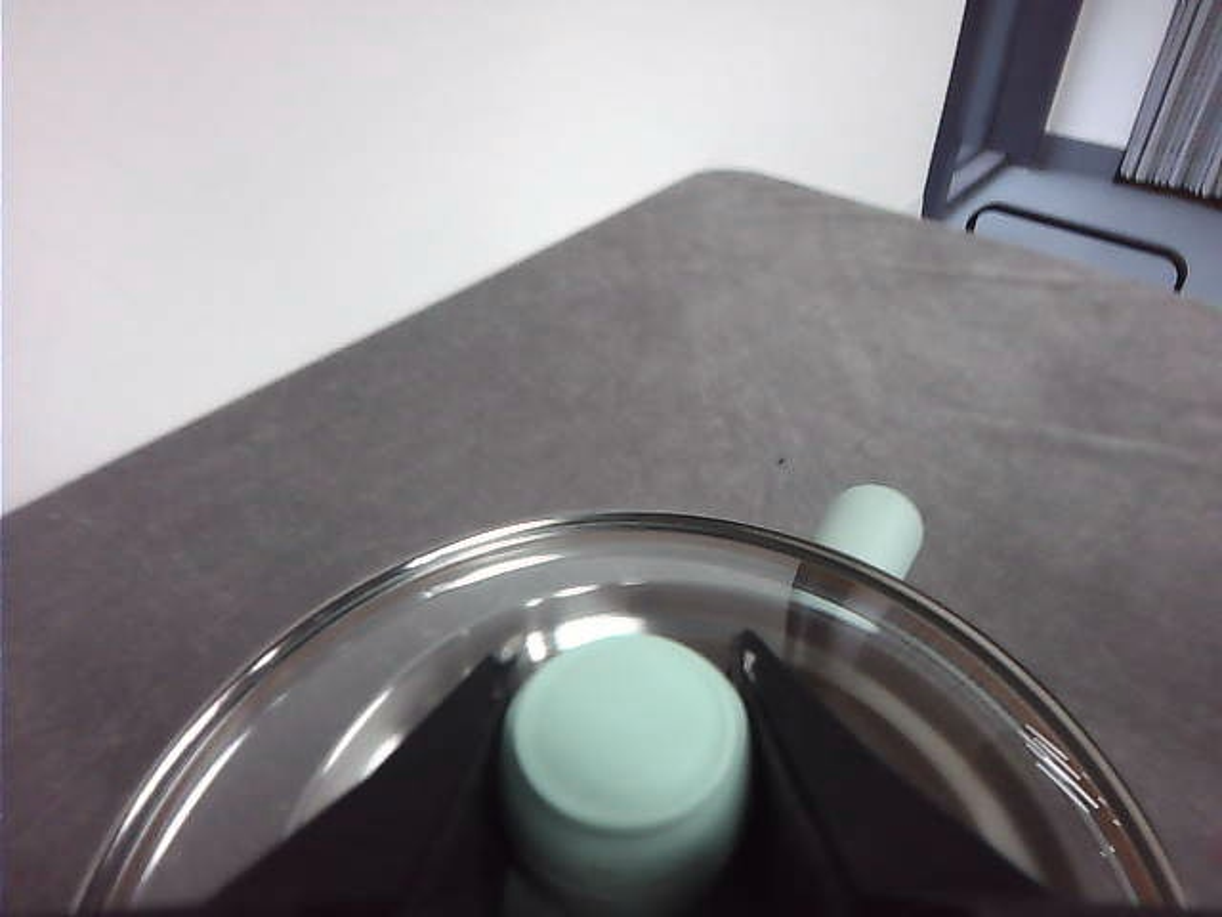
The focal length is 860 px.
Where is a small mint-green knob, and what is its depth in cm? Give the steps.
Pixel: (625, 763)
Opposite edges: (501, 773), (747, 773)
Size in the image = 747 - 501 = 246 px
Actual size ≈ 2.7 cm
Depth = focal length × actual size / size in the image = 860 × 2.7 / 246 = 9.4 cm
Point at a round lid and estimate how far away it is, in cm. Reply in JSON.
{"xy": [927, 692], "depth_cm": 15.9}
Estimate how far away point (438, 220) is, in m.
0.599
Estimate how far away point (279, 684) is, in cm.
15.6
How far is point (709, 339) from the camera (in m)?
0.595
